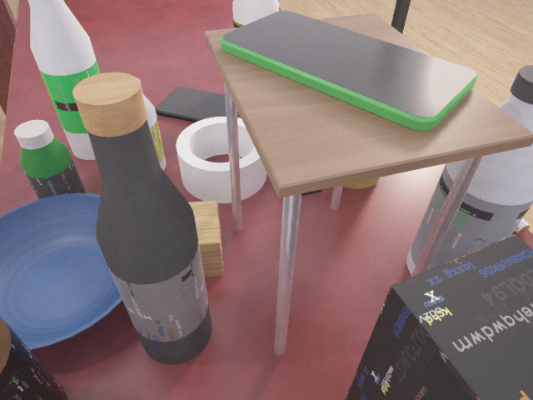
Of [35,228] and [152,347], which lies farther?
[35,228]

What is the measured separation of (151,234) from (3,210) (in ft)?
1.039

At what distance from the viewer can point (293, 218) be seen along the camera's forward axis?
0.218m

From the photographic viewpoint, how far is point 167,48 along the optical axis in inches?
29.28

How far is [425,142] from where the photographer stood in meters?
0.205

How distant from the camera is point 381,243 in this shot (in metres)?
0.422

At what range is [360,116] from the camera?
0.725 feet

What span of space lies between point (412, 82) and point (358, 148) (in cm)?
6.5

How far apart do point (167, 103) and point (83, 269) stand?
11.57 inches

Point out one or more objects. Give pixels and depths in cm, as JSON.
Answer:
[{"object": "phone", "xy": [354, 67], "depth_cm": 24.3}]

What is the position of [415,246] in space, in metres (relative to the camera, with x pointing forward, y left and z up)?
(0.380, -0.140, -0.043)

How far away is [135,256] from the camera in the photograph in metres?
0.230

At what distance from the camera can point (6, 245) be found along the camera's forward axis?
0.387 metres

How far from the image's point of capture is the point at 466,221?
0.313 meters

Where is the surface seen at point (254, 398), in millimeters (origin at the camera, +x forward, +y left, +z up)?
(311, 9, -152)

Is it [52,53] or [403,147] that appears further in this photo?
[52,53]

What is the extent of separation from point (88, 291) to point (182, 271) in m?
0.165

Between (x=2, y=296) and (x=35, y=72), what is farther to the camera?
(x=35, y=72)
